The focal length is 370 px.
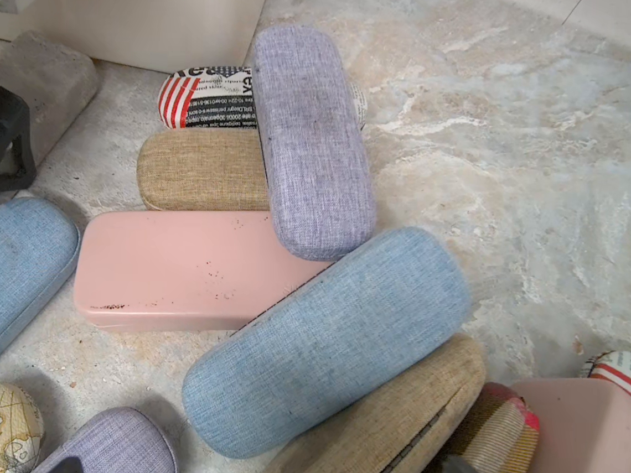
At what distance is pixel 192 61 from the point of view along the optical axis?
0.311 metres

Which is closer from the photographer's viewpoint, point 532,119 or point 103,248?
point 103,248

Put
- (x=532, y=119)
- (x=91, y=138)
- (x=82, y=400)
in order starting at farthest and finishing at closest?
(x=532, y=119), (x=91, y=138), (x=82, y=400)

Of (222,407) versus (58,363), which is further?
(58,363)

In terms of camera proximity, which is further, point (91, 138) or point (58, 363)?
point (91, 138)

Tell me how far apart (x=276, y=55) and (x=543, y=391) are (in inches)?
9.40

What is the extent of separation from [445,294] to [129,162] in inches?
9.57

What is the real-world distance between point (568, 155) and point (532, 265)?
4.29 inches

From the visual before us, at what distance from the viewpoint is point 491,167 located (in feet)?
1.091

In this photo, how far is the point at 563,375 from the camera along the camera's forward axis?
0.265 metres

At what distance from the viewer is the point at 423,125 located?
342mm

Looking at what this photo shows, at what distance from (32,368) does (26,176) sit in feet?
0.404

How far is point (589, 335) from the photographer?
0.281 metres

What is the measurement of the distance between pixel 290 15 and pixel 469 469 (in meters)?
0.391

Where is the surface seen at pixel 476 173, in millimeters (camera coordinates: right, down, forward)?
(125, -45, 327)

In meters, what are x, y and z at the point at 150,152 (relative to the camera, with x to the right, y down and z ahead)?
(-0.115, -0.054, 0.247)

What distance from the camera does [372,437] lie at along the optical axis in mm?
170

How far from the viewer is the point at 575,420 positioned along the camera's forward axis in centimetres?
19.2

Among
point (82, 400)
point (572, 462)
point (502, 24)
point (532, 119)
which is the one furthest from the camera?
point (502, 24)

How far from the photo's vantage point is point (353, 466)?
0.164 metres

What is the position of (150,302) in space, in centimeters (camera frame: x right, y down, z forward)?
(-9.9, 3.7, 20.8)

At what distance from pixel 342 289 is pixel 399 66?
0.838ft

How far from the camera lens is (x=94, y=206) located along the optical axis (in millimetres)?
261
